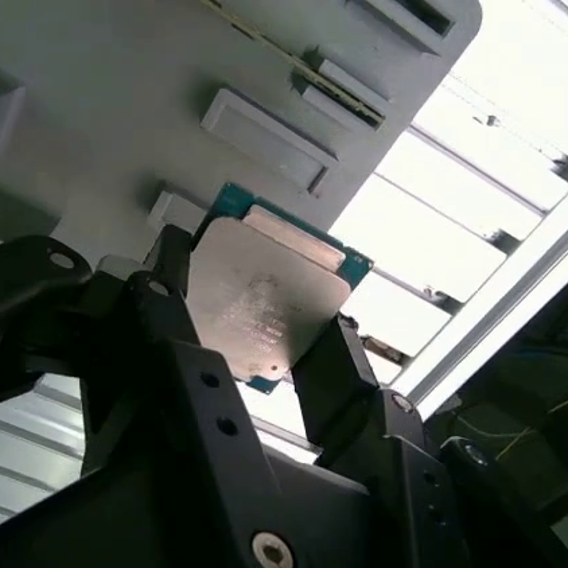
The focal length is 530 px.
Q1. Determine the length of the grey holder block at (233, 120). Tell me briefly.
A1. I'd say 5.4 cm.

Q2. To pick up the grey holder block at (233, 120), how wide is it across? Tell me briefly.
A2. roughly 1.7 cm

